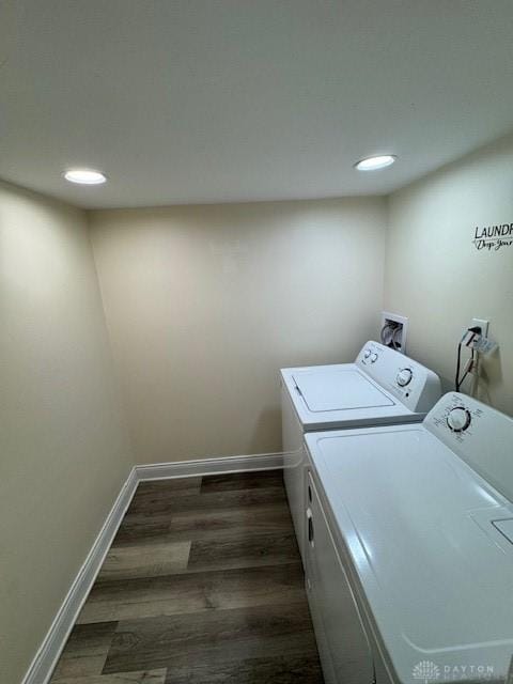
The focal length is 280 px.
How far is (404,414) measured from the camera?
128 cm

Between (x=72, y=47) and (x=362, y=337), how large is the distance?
200cm

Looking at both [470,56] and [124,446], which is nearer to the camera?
[470,56]

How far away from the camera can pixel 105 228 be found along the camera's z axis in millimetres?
1822

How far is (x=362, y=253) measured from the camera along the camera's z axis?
192cm

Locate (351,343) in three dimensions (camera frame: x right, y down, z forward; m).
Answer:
(0.71, 0.01, 2.09)

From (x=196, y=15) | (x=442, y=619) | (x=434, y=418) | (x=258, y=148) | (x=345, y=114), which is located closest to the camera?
(x=196, y=15)

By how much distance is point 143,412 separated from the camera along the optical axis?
7.09ft

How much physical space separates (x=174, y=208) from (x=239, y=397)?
1412 millimetres

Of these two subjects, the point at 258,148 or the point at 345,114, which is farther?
the point at 258,148

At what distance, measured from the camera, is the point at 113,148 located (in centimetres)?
93

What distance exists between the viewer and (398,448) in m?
1.08

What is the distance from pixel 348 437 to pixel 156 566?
141 cm

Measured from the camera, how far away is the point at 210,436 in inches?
88.4

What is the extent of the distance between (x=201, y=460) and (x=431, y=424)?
1750 mm

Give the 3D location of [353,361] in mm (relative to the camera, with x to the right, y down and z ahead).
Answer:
(741, 151, 2119)

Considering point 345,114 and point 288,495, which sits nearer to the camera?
point 345,114

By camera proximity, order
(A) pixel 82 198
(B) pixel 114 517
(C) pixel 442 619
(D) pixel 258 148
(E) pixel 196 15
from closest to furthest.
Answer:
(E) pixel 196 15 < (C) pixel 442 619 < (D) pixel 258 148 < (A) pixel 82 198 < (B) pixel 114 517

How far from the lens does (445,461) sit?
100cm

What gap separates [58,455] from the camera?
1386mm

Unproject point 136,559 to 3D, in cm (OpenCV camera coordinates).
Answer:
(-73, 131, 167)

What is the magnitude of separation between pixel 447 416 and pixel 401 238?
1123 mm

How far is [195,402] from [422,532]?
5.56 feet
